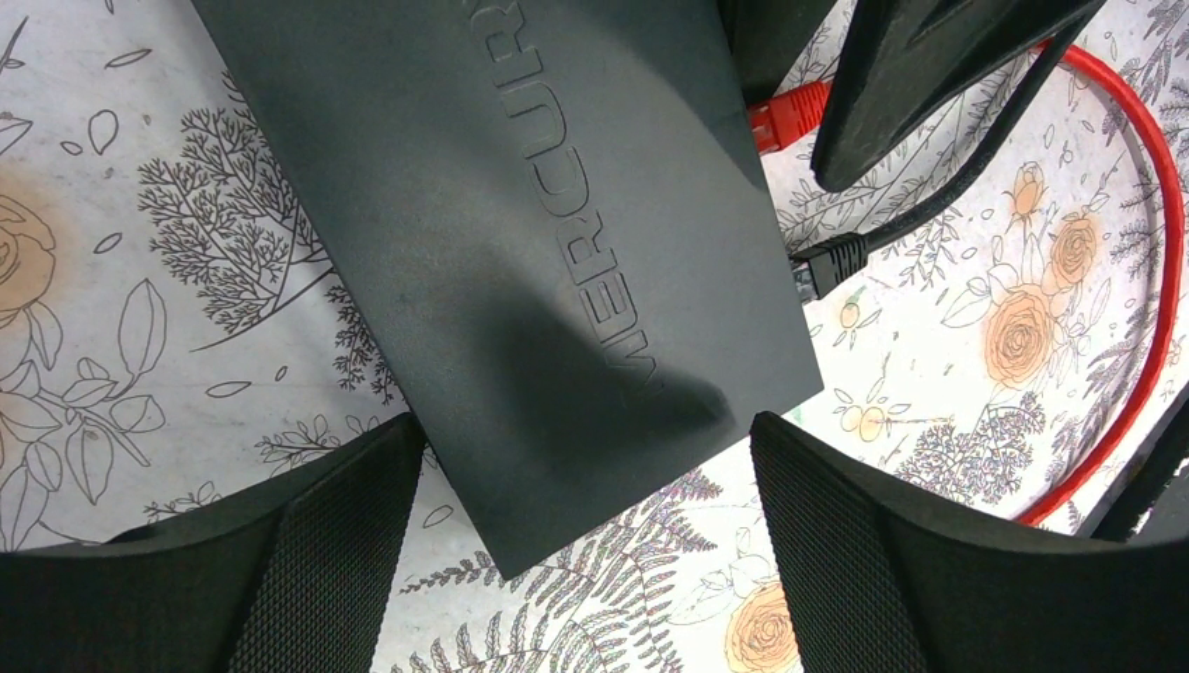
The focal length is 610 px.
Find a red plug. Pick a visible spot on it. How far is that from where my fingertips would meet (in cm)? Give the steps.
Where the fingertips would meet: pixel (588, 419), depth ≈ 14.9 cm
Red plug: pixel (783, 118), depth ≈ 15.7 cm
Ahead = object depth − fingertip depth = 15.7 − 14.9 = 0.8 cm
Right of the fingertips ≈ 5.1 cm
Down from the fingertips ≈ -7.8 cm
Total distance = √(ahead² + right² + down²) = √(0.8² + 5.1² + (-7.8)²) = 9.4 cm
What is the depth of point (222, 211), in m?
0.129
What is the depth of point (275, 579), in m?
0.081
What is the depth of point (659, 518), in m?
0.185
